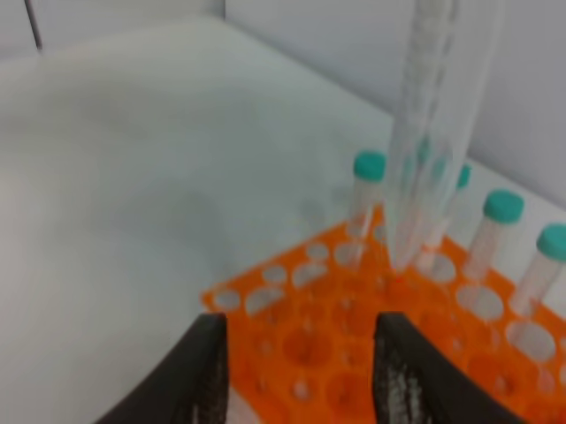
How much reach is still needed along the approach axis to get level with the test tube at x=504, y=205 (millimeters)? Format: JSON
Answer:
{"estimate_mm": 188}
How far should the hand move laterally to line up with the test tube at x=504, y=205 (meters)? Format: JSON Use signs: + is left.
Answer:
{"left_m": -0.130}
